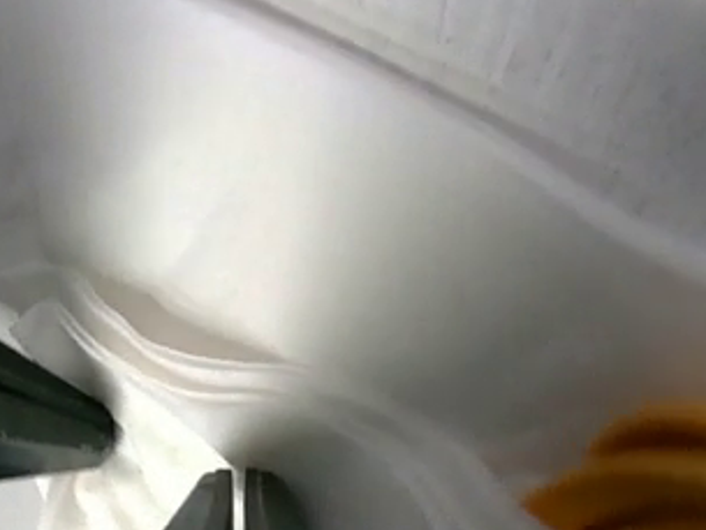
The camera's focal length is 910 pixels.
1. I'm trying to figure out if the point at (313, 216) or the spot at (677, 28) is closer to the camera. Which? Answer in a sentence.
Measured from the camera, the closer of the point at (313, 216) and the spot at (677, 28) is the spot at (677, 28).
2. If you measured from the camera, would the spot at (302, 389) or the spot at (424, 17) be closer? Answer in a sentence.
Looking at the spot at (302, 389) and the spot at (424, 17), what sits nearer the lens is the spot at (424, 17).
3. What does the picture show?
A blurry close-up of smooth, pale whitish material with folded or layered edges, with dark gripper parts at the lower left and an orange-brown ridged object at the lower right.
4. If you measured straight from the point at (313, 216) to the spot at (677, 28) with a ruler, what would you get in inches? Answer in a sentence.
A string stretched from the point at (313, 216) to the spot at (677, 28) would measure 2.0 in.
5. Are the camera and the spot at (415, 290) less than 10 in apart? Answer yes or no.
yes
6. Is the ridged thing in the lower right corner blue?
No, it's orange-brown.
